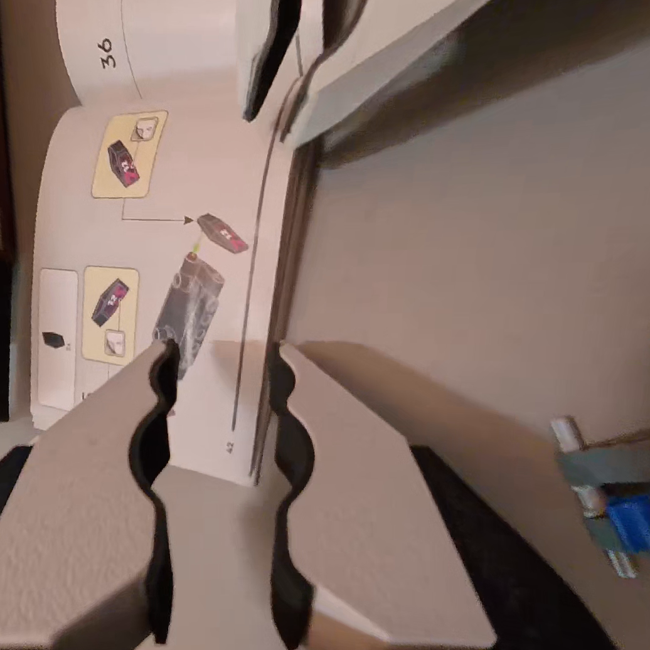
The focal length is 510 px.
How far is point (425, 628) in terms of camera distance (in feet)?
0.209

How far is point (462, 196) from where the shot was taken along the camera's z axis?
16.2 centimetres

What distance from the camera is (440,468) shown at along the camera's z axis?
94mm

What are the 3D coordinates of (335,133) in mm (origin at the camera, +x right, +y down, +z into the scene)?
(1, -60, 177)

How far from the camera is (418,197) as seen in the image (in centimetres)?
16.5

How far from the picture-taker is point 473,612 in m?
0.067

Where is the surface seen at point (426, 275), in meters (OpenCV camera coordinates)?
(0.028, -0.013, 0.160)

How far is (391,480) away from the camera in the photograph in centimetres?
8.9

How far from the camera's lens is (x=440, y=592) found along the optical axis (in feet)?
0.227

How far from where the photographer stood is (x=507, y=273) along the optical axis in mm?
154

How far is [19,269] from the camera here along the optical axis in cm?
20.8

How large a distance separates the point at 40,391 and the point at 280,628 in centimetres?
16.0

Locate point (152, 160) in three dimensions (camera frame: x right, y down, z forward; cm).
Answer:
(-6.1, -5.6, 17.7)
